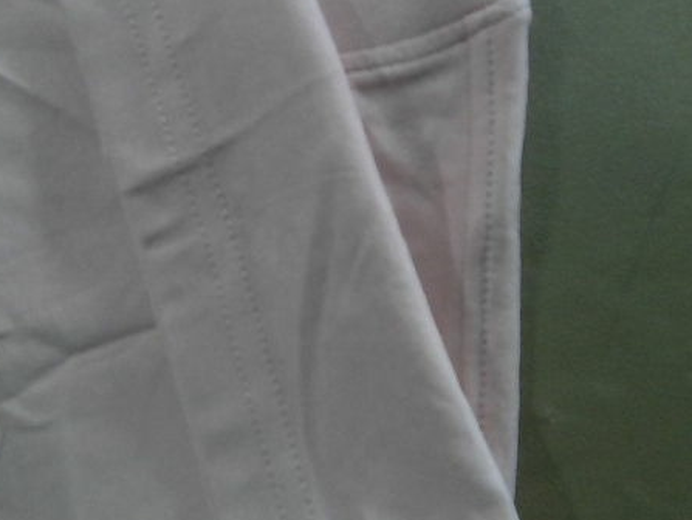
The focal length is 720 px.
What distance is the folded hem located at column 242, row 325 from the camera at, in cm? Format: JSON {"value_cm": 14.7}
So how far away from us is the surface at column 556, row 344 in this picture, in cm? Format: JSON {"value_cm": 14.5}
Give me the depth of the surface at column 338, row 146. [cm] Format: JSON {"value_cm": 14.3}
